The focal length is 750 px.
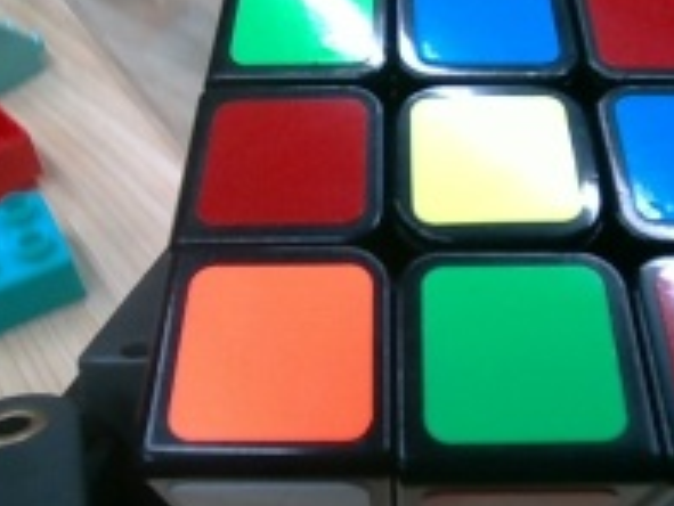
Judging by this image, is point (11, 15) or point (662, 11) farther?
point (11, 15)

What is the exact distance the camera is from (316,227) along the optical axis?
70 millimetres

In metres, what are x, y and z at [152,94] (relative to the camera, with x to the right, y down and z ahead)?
(-0.072, -0.063, 0.296)

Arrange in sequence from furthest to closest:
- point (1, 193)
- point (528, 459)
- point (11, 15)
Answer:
point (11, 15) → point (1, 193) → point (528, 459)

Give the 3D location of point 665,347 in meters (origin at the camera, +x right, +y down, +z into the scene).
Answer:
(0.028, 0.008, 0.061)

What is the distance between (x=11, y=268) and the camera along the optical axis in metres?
0.213

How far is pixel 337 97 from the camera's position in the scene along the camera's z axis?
0.079 m

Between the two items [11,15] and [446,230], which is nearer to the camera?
[446,230]

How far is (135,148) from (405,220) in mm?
222

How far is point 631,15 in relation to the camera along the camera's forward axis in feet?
0.266

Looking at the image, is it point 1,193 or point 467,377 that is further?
point 1,193

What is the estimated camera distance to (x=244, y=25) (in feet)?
0.280

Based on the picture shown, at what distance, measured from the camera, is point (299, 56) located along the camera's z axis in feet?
0.269

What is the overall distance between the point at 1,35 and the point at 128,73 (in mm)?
47

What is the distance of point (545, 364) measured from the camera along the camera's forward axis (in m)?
0.060

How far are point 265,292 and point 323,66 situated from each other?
0.029 meters

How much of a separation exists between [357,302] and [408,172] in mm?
15

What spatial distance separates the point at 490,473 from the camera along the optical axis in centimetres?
5.7

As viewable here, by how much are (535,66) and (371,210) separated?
0.025 meters

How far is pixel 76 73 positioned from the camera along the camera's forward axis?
306mm

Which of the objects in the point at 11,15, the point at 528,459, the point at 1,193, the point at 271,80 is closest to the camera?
the point at 528,459

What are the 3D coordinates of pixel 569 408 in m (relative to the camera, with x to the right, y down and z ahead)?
(0.018, 0.012, 0.058)
